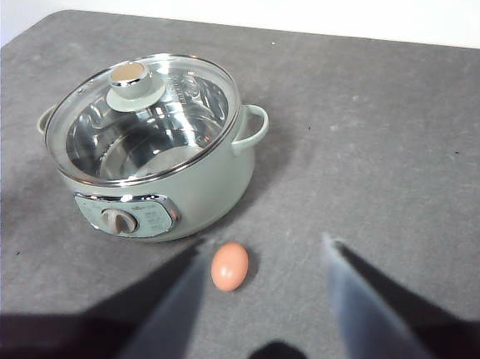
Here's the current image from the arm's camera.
Question: Measured from the camera's view, what's the offset of the sage-green pot at 204,189 from the small brown-orange egg at 230,266 in left/right, up/down and forward/back?
Answer: 3.1 cm left; 8.8 cm up; 0.4 cm forward

Question: Is the sage-green pot at 204,189 narrow enough for fingers limited to a 40 cm opening? Yes or no?
Answer: yes

